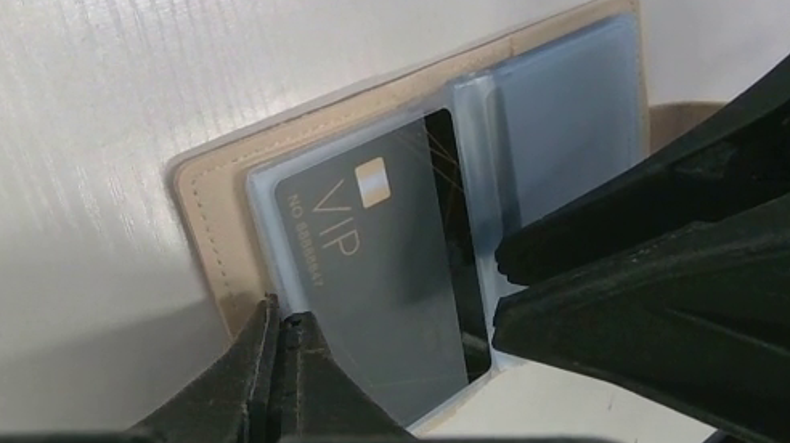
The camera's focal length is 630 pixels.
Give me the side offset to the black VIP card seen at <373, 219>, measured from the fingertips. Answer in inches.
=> Right 0.8 in
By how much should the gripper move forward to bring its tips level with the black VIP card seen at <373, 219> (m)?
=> 0.026 m
